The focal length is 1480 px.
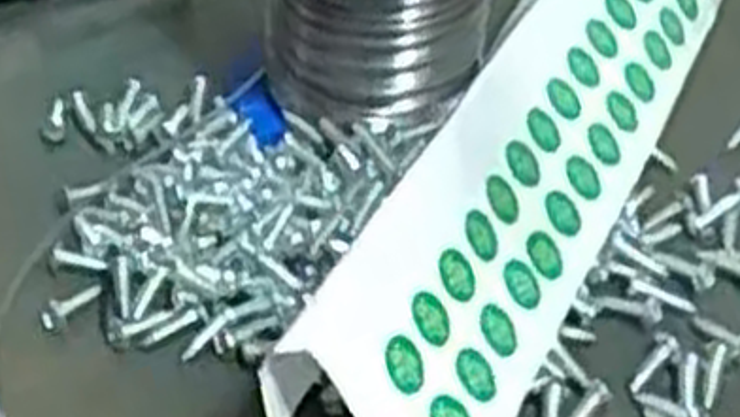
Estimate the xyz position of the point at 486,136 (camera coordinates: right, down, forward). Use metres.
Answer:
(0.023, -0.014, 0.290)

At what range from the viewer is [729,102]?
13.95 inches

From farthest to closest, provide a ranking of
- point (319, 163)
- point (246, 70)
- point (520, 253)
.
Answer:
point (246, 70), point (319, 163), point (520, 253)

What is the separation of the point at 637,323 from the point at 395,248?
0.07 metres

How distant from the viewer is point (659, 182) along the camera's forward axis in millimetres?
331

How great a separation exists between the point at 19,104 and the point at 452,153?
117mm

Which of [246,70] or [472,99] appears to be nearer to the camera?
[472,99]

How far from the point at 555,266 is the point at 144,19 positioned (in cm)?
13.7

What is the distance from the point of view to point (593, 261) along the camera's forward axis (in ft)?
0.99

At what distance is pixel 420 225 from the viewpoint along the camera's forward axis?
0.866 feet

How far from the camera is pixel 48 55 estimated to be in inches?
14.08

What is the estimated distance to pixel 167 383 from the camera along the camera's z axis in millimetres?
283

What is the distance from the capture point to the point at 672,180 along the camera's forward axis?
0.33 m

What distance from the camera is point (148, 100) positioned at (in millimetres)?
336

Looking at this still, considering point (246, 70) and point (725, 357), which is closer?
point (725, 357)

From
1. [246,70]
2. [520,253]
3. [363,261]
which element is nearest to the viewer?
[363,261]

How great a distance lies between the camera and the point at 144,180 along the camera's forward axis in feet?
1.04

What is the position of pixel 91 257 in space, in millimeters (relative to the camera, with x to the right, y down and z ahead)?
(-57, 10, 301)

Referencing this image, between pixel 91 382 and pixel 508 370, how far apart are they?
8.0cm

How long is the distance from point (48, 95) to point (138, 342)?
0.282 feet

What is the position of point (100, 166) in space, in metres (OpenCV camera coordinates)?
(-0.060, -0.009, 0.325)

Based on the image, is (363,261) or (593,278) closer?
(363,261)

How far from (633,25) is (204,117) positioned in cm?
10.2
